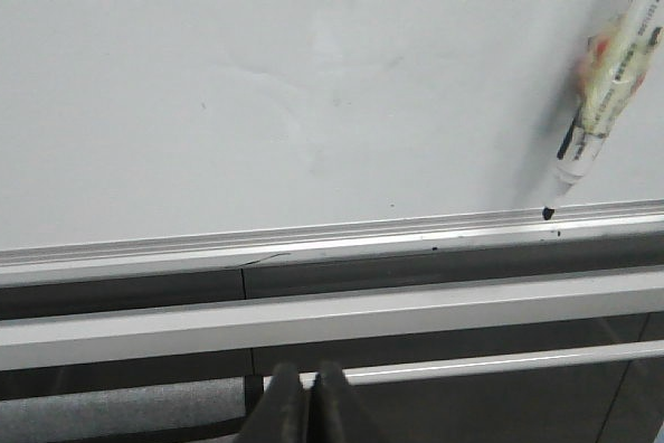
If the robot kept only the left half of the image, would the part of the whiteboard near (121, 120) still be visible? yes
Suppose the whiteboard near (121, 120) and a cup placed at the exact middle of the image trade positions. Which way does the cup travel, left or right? left
